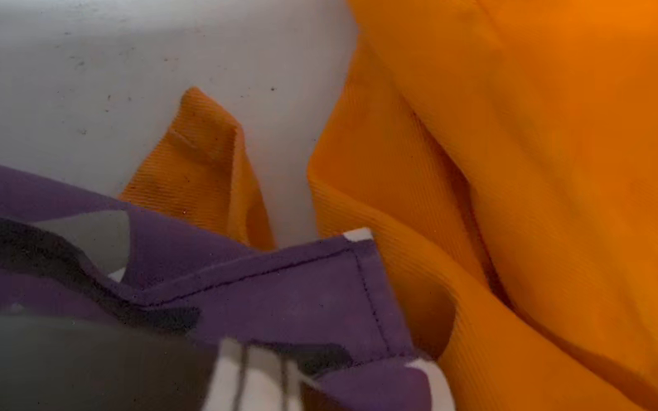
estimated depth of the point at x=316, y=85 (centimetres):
25.1
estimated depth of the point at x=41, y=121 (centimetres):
26.9
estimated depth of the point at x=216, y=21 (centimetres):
26.8
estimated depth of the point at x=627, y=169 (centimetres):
16.9
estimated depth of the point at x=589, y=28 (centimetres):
19.0
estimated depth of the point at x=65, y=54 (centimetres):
27.5
